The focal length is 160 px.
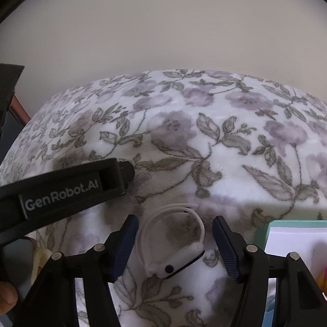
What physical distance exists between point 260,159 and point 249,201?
0.162 feet

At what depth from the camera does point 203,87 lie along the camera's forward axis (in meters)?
0.236

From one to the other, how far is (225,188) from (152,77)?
0.287 meters

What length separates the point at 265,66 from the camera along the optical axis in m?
0.215

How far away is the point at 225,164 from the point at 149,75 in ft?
0.915

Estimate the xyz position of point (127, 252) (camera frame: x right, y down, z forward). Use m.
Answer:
(-0.023, 0.055, 0.084)

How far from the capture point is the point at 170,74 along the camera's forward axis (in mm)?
294

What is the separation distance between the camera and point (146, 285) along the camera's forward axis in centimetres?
10.0

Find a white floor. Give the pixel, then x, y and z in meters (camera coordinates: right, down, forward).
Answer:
[297, 233], at (0.114, 0.058, 0.085)

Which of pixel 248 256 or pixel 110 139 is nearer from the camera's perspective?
pixel 248 256

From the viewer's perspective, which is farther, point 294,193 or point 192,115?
point 192,115

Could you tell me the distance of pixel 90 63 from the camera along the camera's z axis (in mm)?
380

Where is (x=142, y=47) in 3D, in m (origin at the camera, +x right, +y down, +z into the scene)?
(-0.054, -0.281, 0.296)

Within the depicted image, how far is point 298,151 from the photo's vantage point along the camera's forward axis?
13.1cm

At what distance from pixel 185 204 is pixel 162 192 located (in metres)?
0.025

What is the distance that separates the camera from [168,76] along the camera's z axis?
28.9 centimetres

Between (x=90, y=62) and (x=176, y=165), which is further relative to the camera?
(x=90, y=62)

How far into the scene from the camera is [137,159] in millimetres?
174
